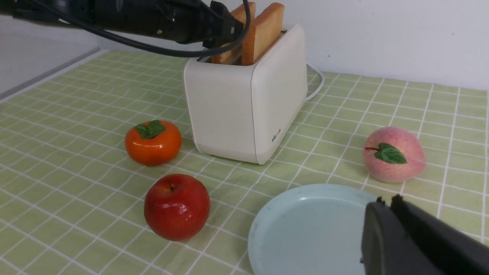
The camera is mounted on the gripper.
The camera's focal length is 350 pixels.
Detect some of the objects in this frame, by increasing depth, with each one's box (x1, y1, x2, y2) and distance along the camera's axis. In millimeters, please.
1. red apple: [144, 174, 210, 241]; 404 mm
2. light blue plate: [248, 184, 376, 275]; 431 mm
3. pink peach: [363, 126, 426, 183]; 444 mm
4. white toaster: [183, 25, 308, 165]; 477 mm
5. bread slice: [241, 2, 285, 66]; 486 mm
6. orange persimmon: [125, 120, 182, 166]; 548 mm

